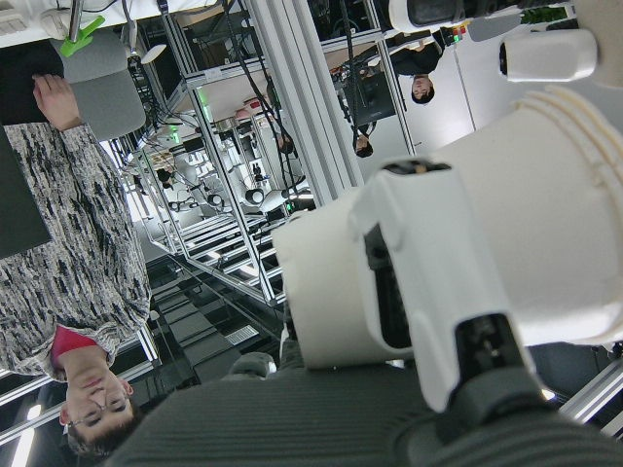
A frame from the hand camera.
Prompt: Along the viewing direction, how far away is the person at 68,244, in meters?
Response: Around 1.22 m.

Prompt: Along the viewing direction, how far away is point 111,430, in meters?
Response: Around 1.21 m.

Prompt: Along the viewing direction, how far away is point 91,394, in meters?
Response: Around 1.22 m.

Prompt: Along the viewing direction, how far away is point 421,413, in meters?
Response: Around 0.10 m.

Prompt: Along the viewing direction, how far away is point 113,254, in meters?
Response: Around 1.28 m.

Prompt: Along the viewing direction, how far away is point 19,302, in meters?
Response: Around 1.20 m.

